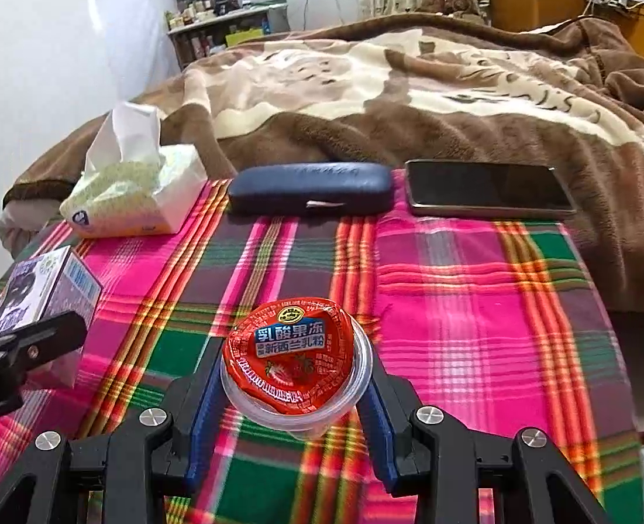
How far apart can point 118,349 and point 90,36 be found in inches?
72.80

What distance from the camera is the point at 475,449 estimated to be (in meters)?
0.07

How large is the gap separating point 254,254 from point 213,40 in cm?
240.3

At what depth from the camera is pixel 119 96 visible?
1.54 meters

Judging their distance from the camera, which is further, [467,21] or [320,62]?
[467,21]

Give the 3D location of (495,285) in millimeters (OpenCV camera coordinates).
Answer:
(117, 16, 221)

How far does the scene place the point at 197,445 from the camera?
0.07 metres

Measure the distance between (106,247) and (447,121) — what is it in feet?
1.54

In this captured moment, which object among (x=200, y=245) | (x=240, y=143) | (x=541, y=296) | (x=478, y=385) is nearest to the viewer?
(x=478, y=385)

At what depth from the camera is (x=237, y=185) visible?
0.31 metres

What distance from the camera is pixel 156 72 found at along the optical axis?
5.962 feet

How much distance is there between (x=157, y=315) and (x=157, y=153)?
0.505 ft

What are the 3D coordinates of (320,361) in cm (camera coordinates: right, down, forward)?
(0.0, 2.9, 10.2)

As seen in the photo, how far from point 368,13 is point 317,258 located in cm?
240.7

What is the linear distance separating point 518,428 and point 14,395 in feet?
0.71

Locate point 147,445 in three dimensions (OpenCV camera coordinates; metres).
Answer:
(-0.037, 0.040, 0.064)

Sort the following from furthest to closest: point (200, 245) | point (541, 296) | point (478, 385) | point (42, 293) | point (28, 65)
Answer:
point (28, 65), point (200, 245), point (541, 296), point (478, 385), point (42, 293)

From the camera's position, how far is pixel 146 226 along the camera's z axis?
30.2 cm

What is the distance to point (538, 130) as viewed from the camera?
0.46m

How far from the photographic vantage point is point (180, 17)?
1.85 meters

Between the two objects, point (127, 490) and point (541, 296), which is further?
point (541, 296)

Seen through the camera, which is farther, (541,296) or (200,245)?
(200,245)

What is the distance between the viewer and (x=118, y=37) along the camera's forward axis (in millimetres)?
1437
